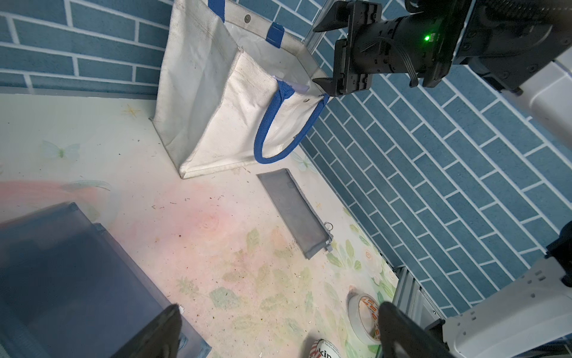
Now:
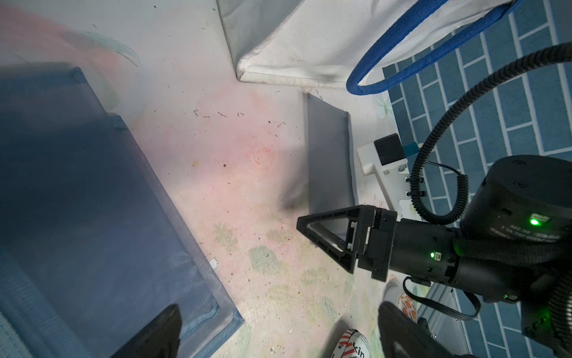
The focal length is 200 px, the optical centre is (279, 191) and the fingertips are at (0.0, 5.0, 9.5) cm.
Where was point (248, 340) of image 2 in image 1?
out of view
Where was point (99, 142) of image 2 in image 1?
[87, 243]
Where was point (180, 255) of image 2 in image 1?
[152, 307]
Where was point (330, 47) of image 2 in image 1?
[235, 144]
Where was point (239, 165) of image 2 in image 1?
[192, 232]
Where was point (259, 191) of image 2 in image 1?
[211, 247]
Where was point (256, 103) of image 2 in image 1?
[198, 188]
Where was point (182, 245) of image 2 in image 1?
[153, 299]
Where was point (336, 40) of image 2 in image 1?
[237, 139]
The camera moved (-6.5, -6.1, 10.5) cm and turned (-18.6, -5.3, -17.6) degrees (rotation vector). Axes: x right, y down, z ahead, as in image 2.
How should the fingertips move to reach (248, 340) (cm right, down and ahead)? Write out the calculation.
Match in image 1: out of view, so can't triangulate
Depth ≈ 23.0 cm
Right of the camera ≈ -3.6 cm
Down from the camera ≈ 15.9 cm
From the fingertips = (right, down, depth) - fingertips = (-3.6, 15.9, 23.0) - (0.0, 5.0, 9.5) = (-3.6, 10.9, 13.5) cm
Between the fingers? no
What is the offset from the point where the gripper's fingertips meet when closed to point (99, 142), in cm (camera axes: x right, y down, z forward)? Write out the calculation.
Match in image 1: (87, 243)
Lens distortion: small
Corrected for the turn = (87, 243) rotated by (18.6, 5.3, 17.6) degrees = (120, 123)
Disparity in x = 120 - 99 = 21 px
Pixels from centre = 120 - 279 = -159 px
Depth = (focal length × move right - pixels from centre × move ahead) / disparity = (200 × (-6.5) - (-159) × 10.5) / 21 = (-1300 - (-1669.5)) / 21 = 369.5 / 21 = 17.6 cm
Right of the camera ≈ -15.9 cm
Down from the camera ≈ -4.1 cm
From the fingertips = (right, down, depth) - fingertips = (-15.9, -4.1, 17.6) - (0.0, 5.0, 9.5) = (-15.9, -9.1, 8.1) cm
Between the fingers? no
